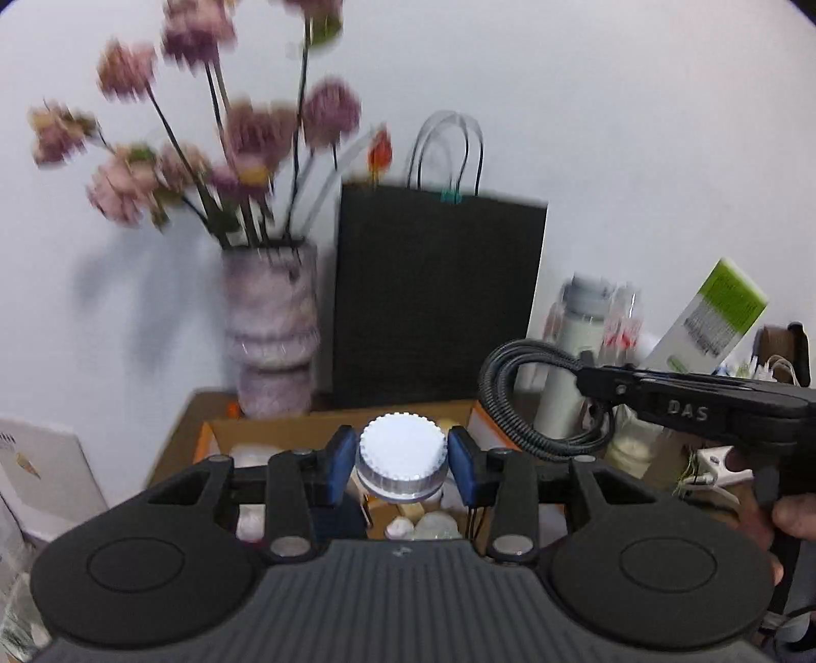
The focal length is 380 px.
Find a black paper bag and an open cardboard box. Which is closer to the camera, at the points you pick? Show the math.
Black paper bag: pixel (433, 296), depth ≈ 46.7 cm
Open cardboard box: pixel (286, 428), depth ≈ 40.1 cm
Compare the depths: 40.1 < 46.7
Closer to the camera: open cardboard box
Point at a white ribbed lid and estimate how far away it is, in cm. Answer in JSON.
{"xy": [401, 451], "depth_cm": 12.9}
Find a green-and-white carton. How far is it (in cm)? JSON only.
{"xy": [713, 316], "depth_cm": 29.4}
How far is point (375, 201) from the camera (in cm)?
41.8
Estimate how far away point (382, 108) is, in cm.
45.9
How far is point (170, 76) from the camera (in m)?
0.381
